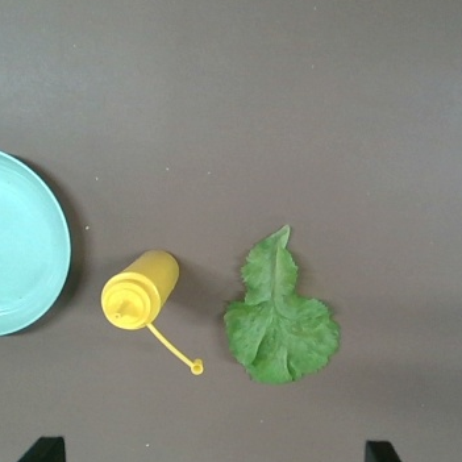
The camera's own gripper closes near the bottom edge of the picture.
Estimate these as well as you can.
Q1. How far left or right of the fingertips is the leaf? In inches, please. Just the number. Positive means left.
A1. -1.8

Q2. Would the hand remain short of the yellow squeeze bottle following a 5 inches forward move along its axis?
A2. Yes

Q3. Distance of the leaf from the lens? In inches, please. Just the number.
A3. 21.4

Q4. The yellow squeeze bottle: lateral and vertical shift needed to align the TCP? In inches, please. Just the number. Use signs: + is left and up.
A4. [3.1, 0.4]

